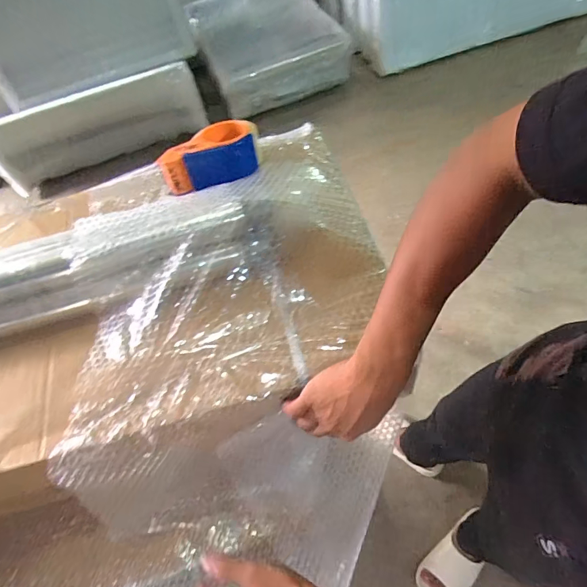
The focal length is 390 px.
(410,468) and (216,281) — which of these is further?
(410,468)

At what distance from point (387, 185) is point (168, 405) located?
190.8 centimetres

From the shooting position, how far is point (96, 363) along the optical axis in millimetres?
503

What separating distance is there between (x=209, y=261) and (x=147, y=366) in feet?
0.512

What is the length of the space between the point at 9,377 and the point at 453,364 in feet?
4.515

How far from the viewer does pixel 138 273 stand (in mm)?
532

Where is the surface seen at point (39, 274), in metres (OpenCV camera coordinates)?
(-0.337, -0.025, 0.521)

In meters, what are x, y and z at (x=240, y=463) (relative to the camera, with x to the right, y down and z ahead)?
(-0.075, 0.240, 0.552)

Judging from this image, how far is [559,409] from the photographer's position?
416 millimetres

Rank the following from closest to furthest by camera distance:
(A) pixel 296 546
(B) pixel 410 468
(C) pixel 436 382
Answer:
1. (A) pixel 296 546
2. (B) pixel 410 468
3. (C) pixel 436 382

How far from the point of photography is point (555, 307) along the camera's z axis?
155.0 centimetres

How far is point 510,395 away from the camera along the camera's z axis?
1.710 feet

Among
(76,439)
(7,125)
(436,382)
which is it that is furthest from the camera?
(7,125)

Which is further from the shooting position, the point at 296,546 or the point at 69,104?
the point at 69,104

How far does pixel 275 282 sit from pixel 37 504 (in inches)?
20.83

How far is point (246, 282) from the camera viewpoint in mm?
519

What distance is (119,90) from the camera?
236.4 cm

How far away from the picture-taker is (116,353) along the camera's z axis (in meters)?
0.502

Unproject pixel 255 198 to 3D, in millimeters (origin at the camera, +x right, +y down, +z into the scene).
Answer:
(-53, -132, 541)

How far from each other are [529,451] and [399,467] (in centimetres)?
94.7

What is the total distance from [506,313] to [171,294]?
1.436 metres

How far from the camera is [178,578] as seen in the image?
1.810 feet
